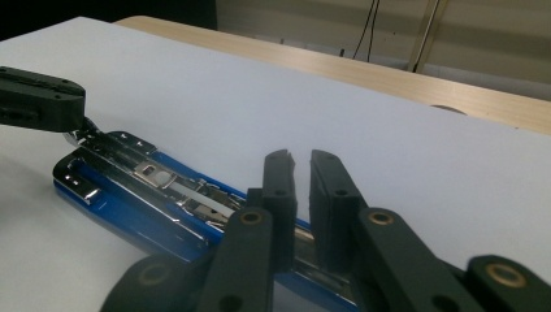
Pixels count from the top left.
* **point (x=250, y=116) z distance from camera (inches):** 9.5
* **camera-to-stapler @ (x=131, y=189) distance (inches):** 6.1
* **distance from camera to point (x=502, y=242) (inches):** 5.9
